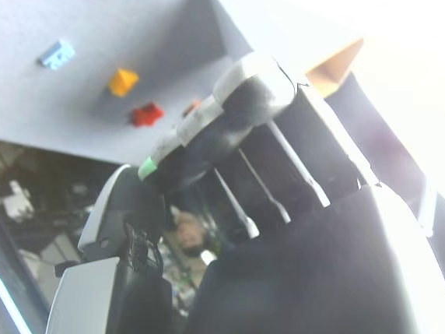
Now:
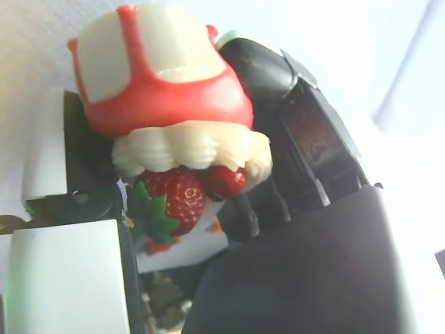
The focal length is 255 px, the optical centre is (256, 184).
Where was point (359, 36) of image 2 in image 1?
out of view
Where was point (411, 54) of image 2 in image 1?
out of view
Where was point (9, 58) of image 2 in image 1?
out of view
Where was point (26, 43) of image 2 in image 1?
out of view
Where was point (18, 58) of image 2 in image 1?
out of view
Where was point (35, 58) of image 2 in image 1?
out of view
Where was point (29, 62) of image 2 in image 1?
out of view
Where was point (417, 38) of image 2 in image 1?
out of view
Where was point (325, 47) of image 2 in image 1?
out of view
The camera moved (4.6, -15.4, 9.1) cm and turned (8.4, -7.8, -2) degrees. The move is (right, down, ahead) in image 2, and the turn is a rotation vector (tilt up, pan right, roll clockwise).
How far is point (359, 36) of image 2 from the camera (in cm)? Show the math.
Match in image 1: out of view, so can't triangulate
Depth ≈ 23.1 cm
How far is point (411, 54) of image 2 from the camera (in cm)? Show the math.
Match in image 1: out of view, so can't triangulate
Depth ≈ 30.3 cm
